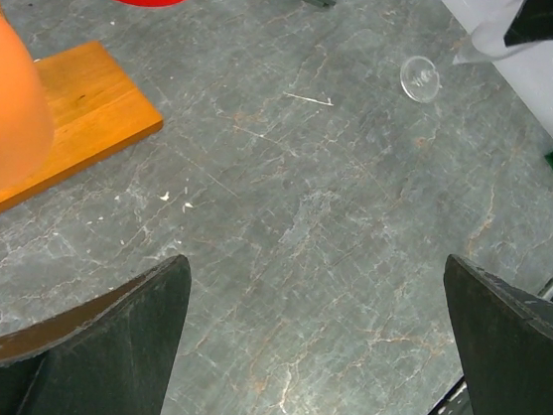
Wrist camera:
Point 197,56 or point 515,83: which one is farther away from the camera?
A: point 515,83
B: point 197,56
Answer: A
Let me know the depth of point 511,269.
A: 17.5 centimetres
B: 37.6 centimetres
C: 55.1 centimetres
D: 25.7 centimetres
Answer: C
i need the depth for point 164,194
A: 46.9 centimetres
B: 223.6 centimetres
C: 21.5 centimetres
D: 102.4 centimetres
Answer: A
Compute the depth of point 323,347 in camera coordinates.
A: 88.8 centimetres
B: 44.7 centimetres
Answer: B
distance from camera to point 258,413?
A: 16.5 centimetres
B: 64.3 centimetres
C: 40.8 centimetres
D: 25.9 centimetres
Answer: C
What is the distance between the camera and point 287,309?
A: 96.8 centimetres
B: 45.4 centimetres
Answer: B
